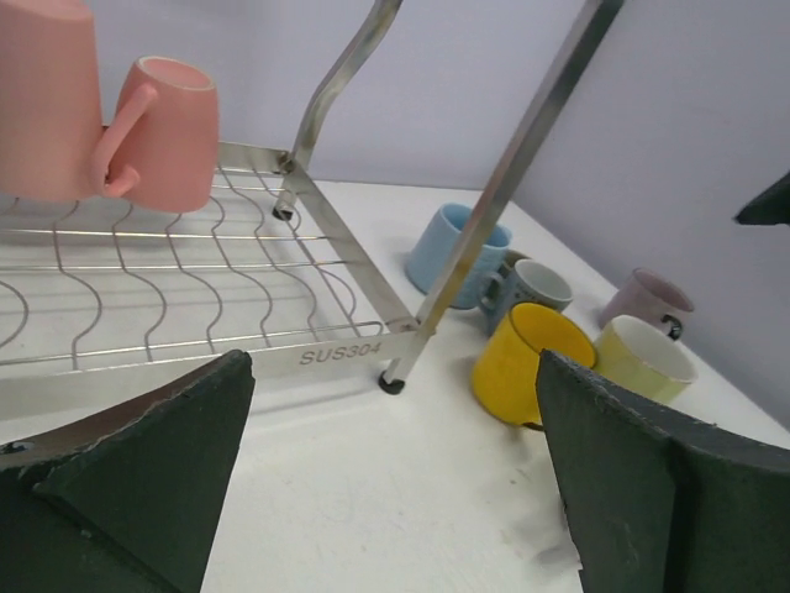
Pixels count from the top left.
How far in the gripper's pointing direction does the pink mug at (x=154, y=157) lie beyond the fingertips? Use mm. 243 mm
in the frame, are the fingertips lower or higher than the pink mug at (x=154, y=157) lower
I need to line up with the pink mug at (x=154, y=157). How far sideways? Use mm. 192 mm to the left
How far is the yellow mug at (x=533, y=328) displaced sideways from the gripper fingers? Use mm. 131 mm to the right
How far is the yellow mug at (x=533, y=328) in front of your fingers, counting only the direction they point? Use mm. 199 mm
